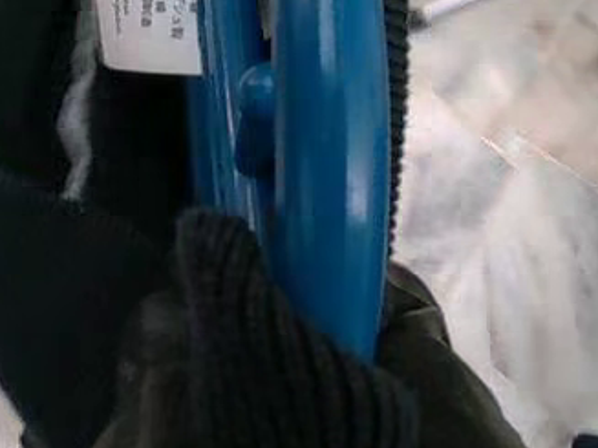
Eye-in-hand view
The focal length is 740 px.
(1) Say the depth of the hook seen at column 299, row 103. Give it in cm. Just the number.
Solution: 6.6
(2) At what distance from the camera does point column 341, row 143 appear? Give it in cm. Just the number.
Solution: 6.5
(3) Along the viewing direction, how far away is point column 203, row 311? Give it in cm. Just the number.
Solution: 6.0
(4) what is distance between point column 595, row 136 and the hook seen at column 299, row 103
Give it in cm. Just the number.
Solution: 110.3
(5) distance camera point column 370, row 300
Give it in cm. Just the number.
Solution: 6.7
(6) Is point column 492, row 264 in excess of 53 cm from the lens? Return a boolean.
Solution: True
